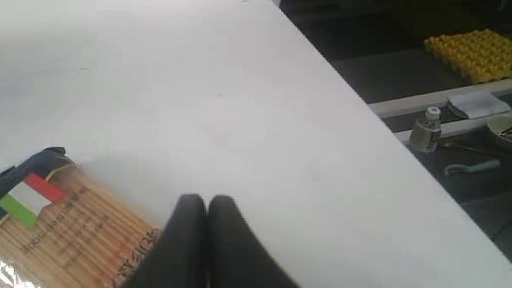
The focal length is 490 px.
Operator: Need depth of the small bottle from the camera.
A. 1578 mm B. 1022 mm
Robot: B
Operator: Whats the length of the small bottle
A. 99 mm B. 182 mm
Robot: A
